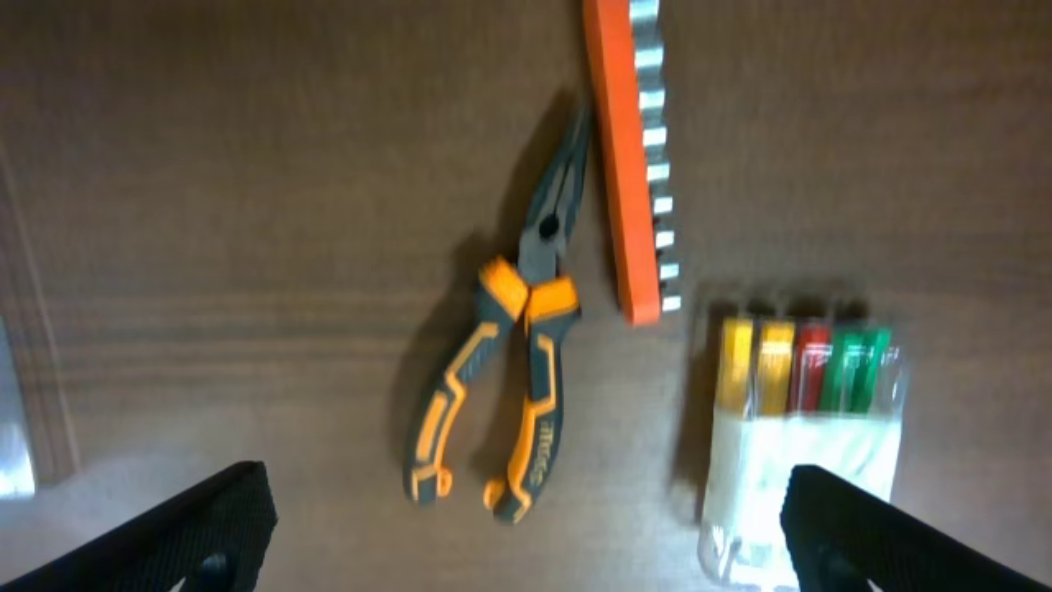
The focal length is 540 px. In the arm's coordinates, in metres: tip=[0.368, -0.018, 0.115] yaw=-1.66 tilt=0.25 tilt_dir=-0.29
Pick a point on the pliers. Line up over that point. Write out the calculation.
Pliers: at (528, 288)
Going straight down, the gripper lands at: (507, 335)
Offset right in the picture ≈ 0.008 m
Offset up in the picture ≈ 0.017 m
Picture right, in the arm's axes = (cos(yaw), sin(yaw)) = (cos(-1.66), sin(-1.66)) = (-0.089, -0.996)
Picture up, in the arm's axes = (-sin(yaw), cos(yaw)) = (0.996, -0.089)
Move = offset right · picture right + offset up · picture up = 0.008 · (-0.089, -0.996) + 0.017 · (0.996, -0.089) = (0.016, -0.009) m
Target = tip + move = (0.368, -0.018) + (0.016, -0.009) = (0.384, -0.027) m
Distance to move = √(0.016² + (-0.009)²) = 0.018 m
Already lined up (within 0.02 m)? 0.018 < 0.02, so yes
